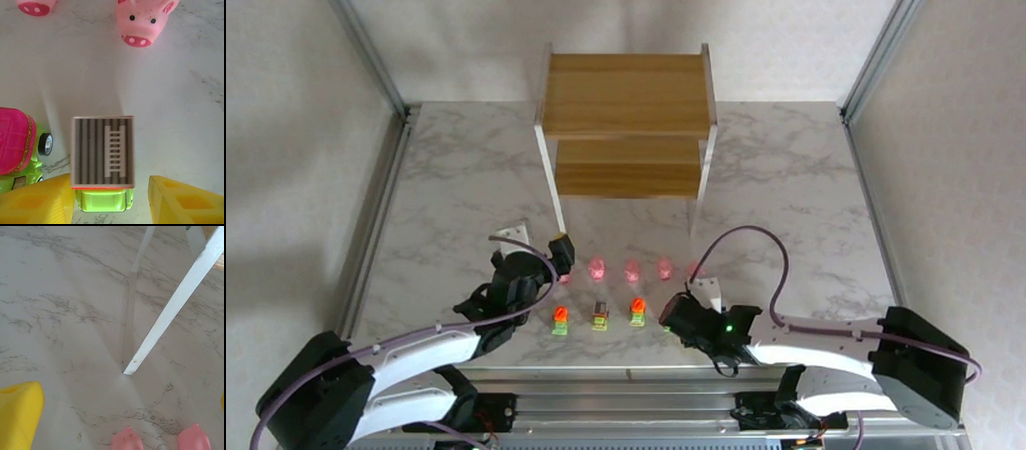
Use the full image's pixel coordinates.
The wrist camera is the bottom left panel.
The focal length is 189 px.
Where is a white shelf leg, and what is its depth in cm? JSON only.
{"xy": [180, 301], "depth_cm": 13.2}
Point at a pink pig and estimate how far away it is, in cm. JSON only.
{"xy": [127, 442], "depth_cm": 16.0}
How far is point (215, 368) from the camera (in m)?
0.278
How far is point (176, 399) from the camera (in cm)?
22.7
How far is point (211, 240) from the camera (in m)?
0.099
